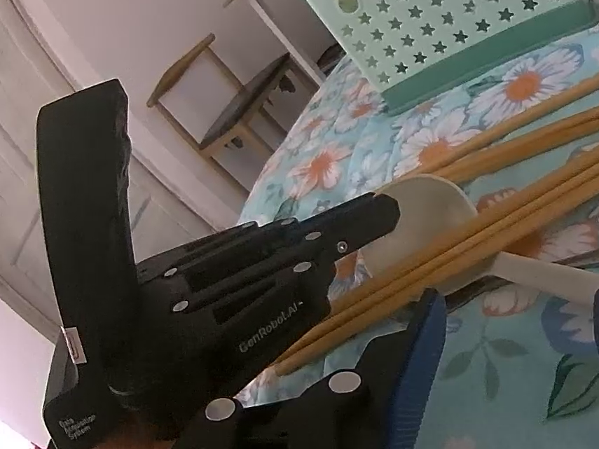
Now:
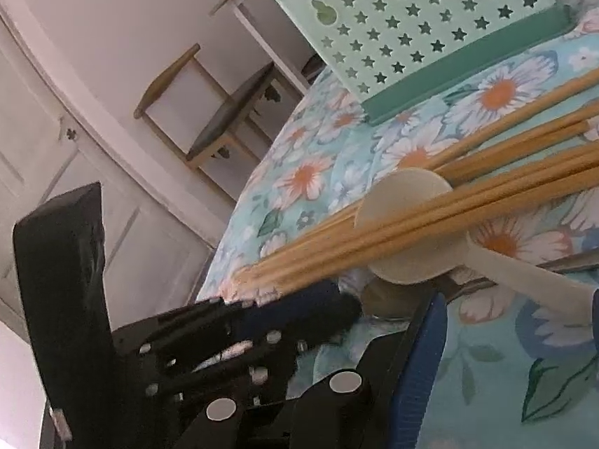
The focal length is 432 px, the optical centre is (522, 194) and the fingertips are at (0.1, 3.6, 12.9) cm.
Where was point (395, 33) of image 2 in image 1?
[417, 23]
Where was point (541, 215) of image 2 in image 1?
[569, 208]
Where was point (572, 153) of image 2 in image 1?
[598, 147]
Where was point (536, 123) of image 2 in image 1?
[562, 116]
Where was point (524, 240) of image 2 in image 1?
[550, 233]
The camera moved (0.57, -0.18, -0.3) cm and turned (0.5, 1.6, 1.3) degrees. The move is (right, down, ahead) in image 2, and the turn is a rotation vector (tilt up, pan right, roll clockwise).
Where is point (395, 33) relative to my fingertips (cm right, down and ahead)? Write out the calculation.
In image 1: (417, 23)
Lens distortion: too large to triangulate
Estimated depth ≈ 28.0 cm
Right of the camera ≈ -9.0 cm
Down from the camera ≈ -11.3 cm
From the fingertips = (right, down, depth) - fingertips = (-9.0, -11.3, 28.0) - (0.1, 3.6, 12.9) = (-9.1, -14.9, 15.1) cm
If I closed now, would that point be between the fingertips? no
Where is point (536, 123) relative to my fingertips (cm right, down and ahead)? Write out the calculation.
In image 1: (562, 116)
Lens distortion: small
Corrected for the turn = (562, 116) rotated by (-0.5, -1.6, -1.3) degrees = (548, 119)
Parallax in x = 548 - 536 = 12 px
Pixels from centre = 548 - 522 = 26 px
Depth = (focal length × move right - pixels from centre × move ahead) / parallax = (432 × 0.57 - 26 × (-0.3)) / 12 = (246.24 - (-7.8)) / 12 = 254.04 / 12 = 21.2 cm
Right of the camera = (x - centre x) × depth / focal length = (536 - 522) × 21.2 / 432 = 0.7 cm
Down from the camera = (y - centre y) × depth / focal length = (123 - 194) × 21.2 / 432 = -3.5 cm
From the fingertips = (right, down, depth) - fingertips = (0.7, -3.5, 21.2) - (0.1, 3.6, 12.9) = (0.6, -7.1, 8.3) cm
If I closed now, would that point be between the fingertips? no
